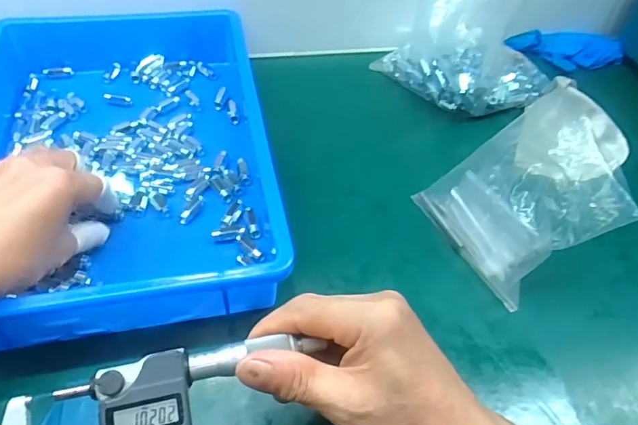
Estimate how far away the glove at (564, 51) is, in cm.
66.7
